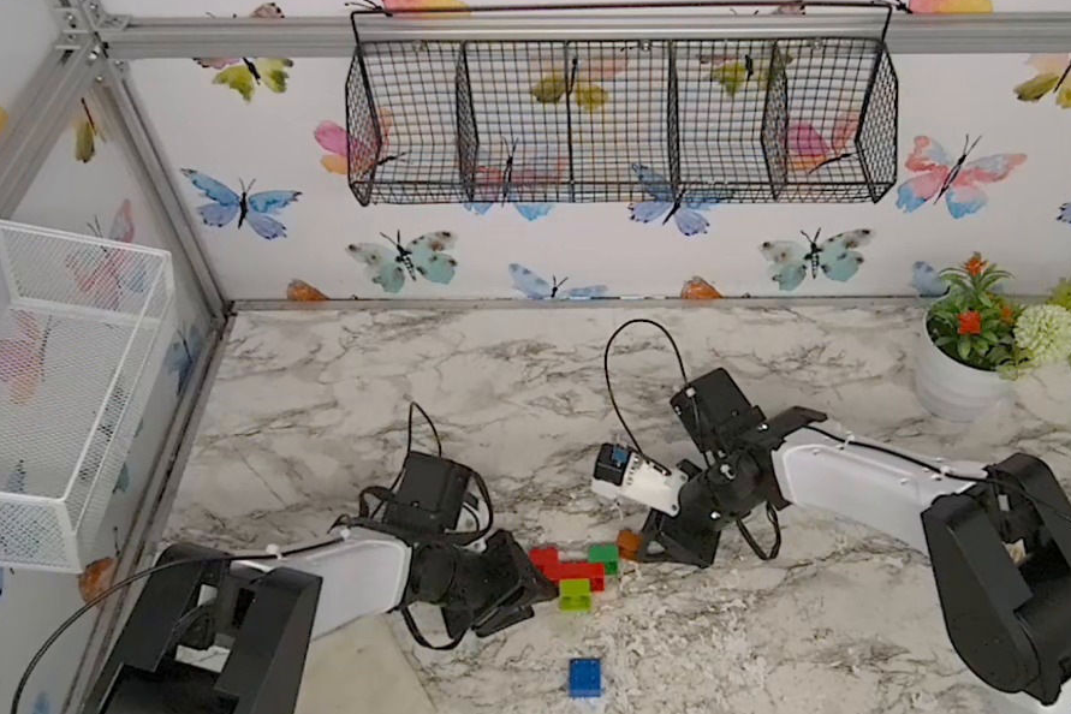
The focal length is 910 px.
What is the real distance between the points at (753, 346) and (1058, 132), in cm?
43.5
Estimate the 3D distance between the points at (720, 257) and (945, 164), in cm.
30.1
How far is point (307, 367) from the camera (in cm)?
117.2
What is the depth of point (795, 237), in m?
1.203
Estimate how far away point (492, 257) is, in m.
1.228
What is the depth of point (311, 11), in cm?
95.3
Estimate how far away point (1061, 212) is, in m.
1.162
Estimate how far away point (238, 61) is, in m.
0.998
